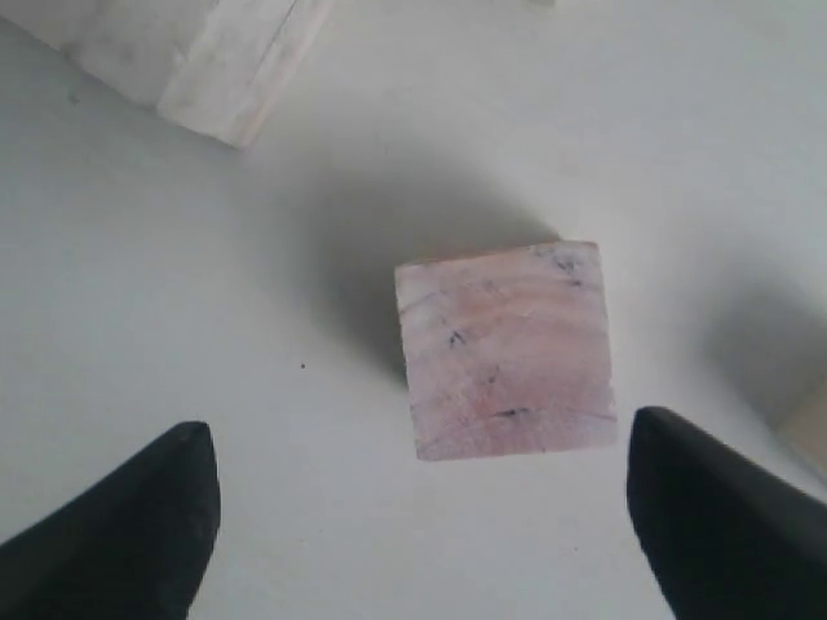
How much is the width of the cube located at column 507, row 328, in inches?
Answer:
roughly 2.3 inches
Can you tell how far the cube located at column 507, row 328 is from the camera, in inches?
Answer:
7.1 inches.
